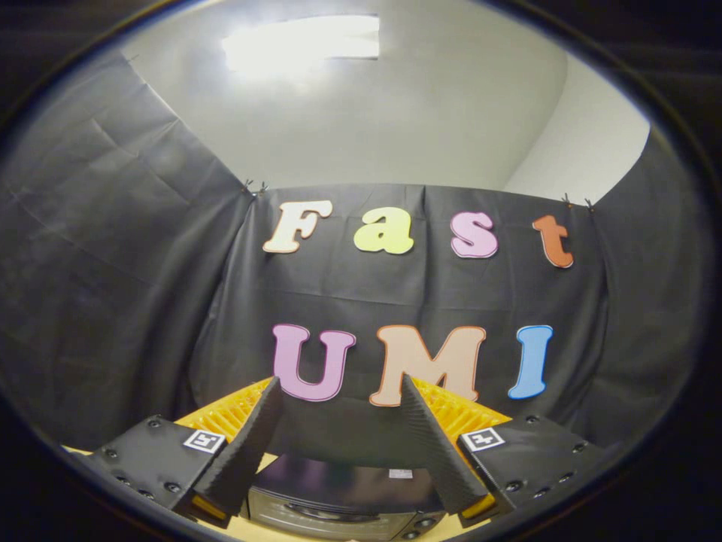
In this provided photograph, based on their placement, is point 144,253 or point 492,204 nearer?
point 144,253

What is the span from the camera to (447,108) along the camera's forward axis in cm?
159.5

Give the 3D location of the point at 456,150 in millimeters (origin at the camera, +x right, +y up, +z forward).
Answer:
(961, 1378, 2058)

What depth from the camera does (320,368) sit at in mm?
731

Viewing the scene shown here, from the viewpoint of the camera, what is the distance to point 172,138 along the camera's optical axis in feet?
2.117

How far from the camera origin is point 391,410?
25.27 inches

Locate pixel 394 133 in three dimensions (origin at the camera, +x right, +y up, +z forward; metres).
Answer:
(0.328, 1.473, 1.955)

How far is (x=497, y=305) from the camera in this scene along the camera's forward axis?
73.1 centimetres

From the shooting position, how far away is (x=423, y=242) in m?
0.910

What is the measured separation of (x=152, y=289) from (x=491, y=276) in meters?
1.179

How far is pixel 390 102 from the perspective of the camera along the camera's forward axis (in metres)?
1.617

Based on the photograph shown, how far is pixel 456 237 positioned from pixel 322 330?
0.631 metres

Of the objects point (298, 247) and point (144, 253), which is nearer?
point (144, 253)

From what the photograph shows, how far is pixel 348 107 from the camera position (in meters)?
1.688

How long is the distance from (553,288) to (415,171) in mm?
2129

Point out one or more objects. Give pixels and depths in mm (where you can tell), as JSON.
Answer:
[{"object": "toaster oven", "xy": [343, 500]}, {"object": "bright lamp", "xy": [300, 50]}, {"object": "pale wooden table", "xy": [282, 531]}, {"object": "black cloth wall", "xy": [386, 293], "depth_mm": 811}]

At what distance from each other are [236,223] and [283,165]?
67.50 inches
